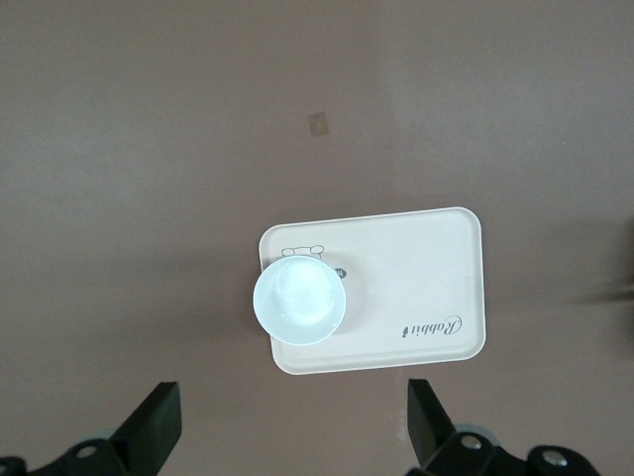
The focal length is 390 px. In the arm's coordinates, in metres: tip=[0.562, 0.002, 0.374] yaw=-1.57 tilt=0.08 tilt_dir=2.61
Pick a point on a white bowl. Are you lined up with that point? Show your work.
White bowl: at (300, 293)
Going straight down, the gripper lands at: (323, 244)
Error right in the image ≈ -0.032 m
Error up in the image ≈ -0.064 m
Image right, in the arm's axes = (cos(yaw), sin(yaw)) = (cos(-1.57), sin(-1.57)) = (0.001, -1.000)
Image up, in the arm's axes = (-sin(yaw), cos(yaw)) = (1.000, 0.001)
Move = error right · image right + error up · image up = -0.032 · (0.001, -1.000) + (-0.064) · (1.000, 0.001) = (-0.064, 0.032) m
Goal = tip + move = (0.562, 0.002) + (-0.064, 0.032) = (0.498, 0.034) m
Length of the move = √((-0.064)² + 0.032²) = 0.072 m
Lined up (within 0.02 m)? 0.072 ≥ 0.02, so no
